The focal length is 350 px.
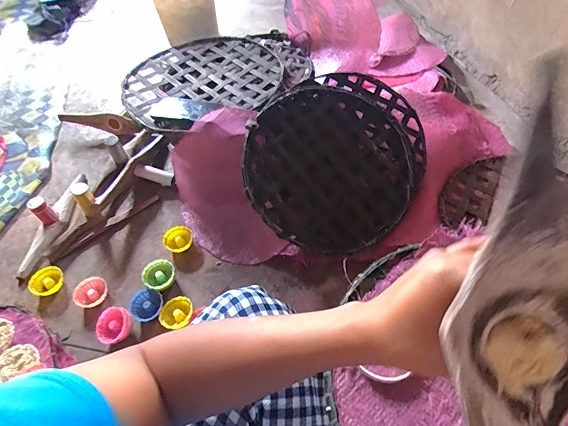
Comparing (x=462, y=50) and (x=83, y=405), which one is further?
(x=462, y=50)

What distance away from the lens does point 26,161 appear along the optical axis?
96.6 centimetres

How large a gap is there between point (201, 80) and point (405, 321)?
0.853 meters

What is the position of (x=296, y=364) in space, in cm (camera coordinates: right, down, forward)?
(1.0, 11.3, 26.0)

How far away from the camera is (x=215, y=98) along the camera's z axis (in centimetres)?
84.9

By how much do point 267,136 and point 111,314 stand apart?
45.2 cm

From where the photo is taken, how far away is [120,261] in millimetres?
770

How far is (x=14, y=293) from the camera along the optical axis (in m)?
0.730

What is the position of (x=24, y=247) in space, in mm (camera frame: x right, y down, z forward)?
(-596, 79, 811)

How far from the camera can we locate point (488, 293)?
176 mm

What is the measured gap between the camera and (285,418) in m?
0.417

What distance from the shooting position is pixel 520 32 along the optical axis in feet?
3.000

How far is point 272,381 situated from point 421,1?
142.1cm

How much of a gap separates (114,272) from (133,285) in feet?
0.237

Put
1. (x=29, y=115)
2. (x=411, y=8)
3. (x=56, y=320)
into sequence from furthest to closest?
1. (x=411, y=8)
2. (x=29, y=115)
3. (x=56, y=320)

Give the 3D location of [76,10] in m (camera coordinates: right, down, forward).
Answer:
(-1.052, -1.022, 1.787)

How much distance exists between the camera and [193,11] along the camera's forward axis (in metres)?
1.162

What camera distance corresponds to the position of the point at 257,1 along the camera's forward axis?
61.18 inches

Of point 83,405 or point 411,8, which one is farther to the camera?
point 411,8

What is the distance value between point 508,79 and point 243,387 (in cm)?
109.4

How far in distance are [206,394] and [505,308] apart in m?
0.229

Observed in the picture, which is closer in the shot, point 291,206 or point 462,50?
point 291,206

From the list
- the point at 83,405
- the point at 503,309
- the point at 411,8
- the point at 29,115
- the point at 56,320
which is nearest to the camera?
the point at 503,309
